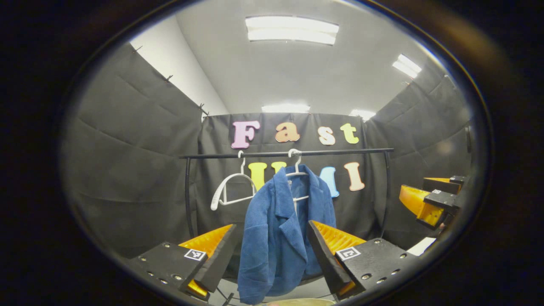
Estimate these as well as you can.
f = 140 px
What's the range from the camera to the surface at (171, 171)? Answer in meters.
0.841 m.
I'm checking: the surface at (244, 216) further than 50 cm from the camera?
Yes.
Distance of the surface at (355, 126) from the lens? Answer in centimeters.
119.7 cm.
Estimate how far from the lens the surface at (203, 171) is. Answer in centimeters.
110.0 cm.
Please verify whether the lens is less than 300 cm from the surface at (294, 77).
Yes.
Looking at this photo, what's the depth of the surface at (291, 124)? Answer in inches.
52.4 in.
